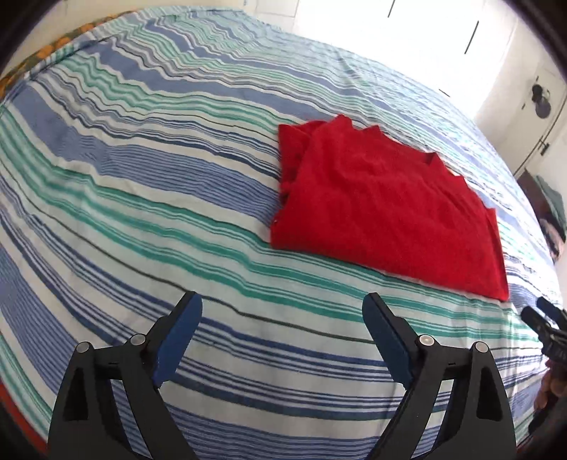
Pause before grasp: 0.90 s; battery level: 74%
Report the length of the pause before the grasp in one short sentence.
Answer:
The pause before the grasp is 0.90 s.
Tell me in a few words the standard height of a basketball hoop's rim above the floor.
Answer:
10 feet (about 3.05 m)
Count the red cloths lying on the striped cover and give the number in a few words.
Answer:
One red cloth
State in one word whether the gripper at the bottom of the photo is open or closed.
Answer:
Open
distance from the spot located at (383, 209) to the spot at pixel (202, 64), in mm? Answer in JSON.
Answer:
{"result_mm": 466}
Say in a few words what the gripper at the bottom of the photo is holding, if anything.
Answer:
Nothing at all
